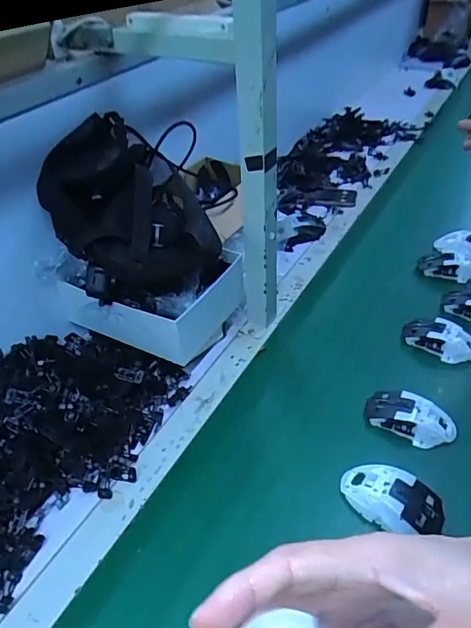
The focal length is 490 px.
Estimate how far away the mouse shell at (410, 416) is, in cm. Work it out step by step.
Edges: (368, 398), (455, 440)
Actual span ≈ 12.8 cm
Apparent span = √((455 - 368)² + (440 - 398)²) = 97 px
Depth = focal length × actual span / apparent span = 490 × 12.8 / 97 = 64.7 cm
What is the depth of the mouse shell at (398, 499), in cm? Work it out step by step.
Edges: (339, 486), (443, 512)
Actual span ≈ 12.4 cm
Apparent span = √((443 - 339)² + (512 - 486)²) = 107 px
Depth = focal length × actual span / apparent span = 490 × 12.4 / 107 = 56.8 cm
